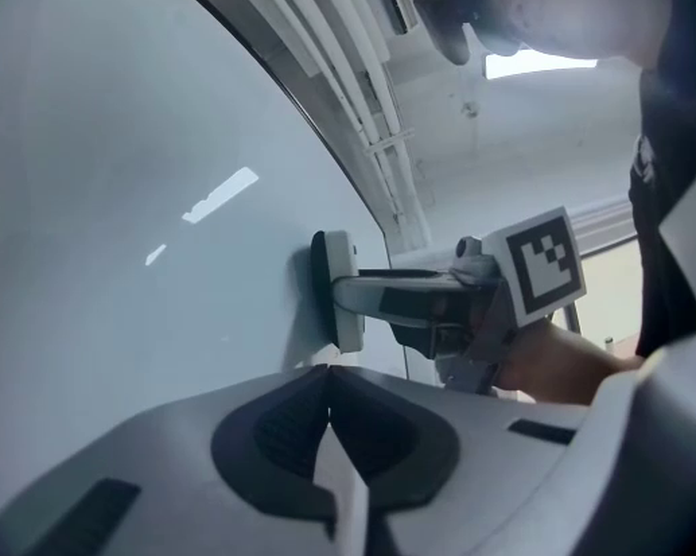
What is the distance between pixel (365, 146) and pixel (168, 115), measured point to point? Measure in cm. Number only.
162
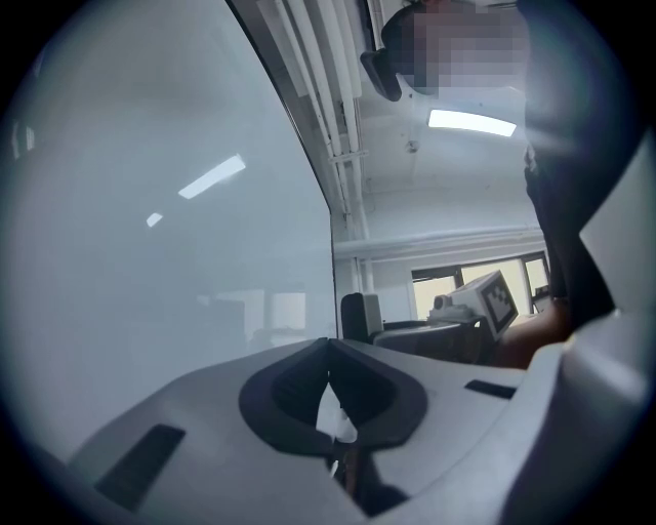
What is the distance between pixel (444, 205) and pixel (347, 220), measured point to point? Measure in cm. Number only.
167
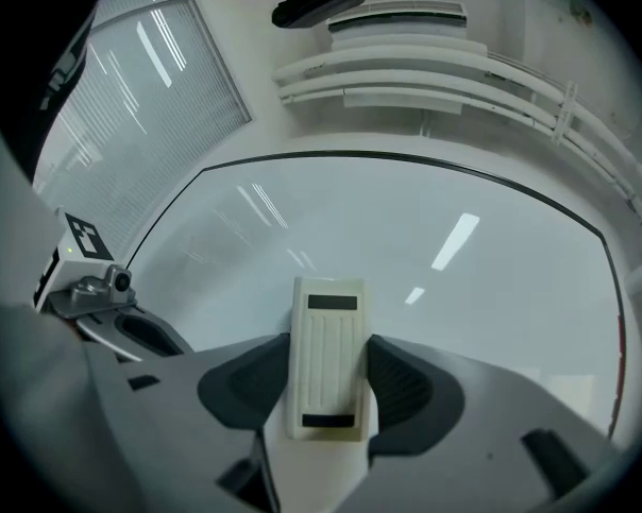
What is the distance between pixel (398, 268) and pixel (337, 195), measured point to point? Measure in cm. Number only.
13
